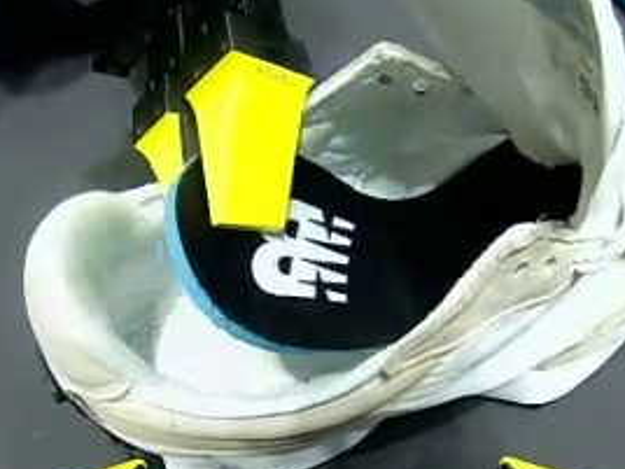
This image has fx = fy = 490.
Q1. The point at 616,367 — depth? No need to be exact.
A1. 0.19 metres

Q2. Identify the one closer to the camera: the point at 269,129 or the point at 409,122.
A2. The point at 269,129

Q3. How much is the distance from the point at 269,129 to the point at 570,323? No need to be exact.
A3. 0.12 metres

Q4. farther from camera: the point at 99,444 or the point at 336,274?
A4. The point at 99,444

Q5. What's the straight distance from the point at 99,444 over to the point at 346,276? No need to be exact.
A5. 0.14 metres

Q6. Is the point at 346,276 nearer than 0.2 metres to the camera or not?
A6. Yes

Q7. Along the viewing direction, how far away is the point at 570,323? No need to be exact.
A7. 0.15 metres

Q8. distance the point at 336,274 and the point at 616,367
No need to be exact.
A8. 0.15 metres

